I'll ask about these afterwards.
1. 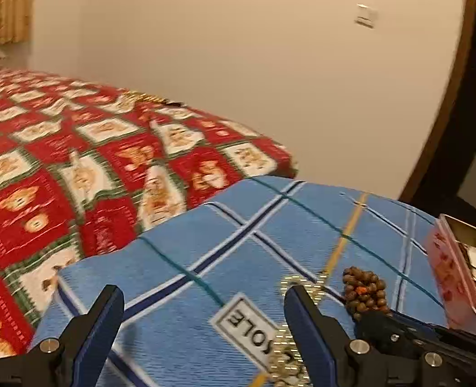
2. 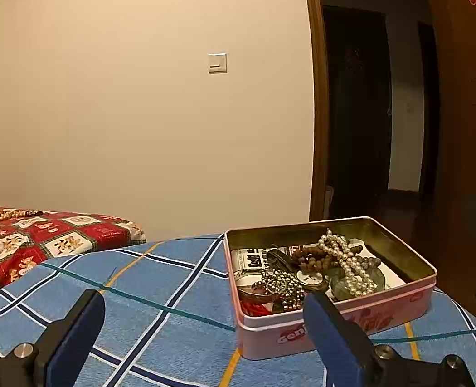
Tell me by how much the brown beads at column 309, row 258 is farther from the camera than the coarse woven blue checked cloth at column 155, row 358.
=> about 0.102 metres
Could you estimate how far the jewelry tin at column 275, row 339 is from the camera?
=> about 0.191 metres
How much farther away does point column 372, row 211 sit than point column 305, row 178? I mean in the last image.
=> about 1.227 metres
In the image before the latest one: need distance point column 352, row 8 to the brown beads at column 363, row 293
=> about 1.280 metres
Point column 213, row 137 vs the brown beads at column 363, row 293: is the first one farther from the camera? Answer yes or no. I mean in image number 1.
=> yes
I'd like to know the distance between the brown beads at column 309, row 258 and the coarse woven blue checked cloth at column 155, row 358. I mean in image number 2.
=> about 0.187 metres
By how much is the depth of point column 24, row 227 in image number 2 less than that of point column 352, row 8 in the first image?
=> 0.547 metres
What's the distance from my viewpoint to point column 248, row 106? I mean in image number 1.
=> about 1.404 metres
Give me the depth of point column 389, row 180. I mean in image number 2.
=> about 2.791 metres
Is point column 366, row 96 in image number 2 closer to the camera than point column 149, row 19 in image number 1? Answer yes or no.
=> no
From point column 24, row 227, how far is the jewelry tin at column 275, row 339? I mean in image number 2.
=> about 0.518 metres
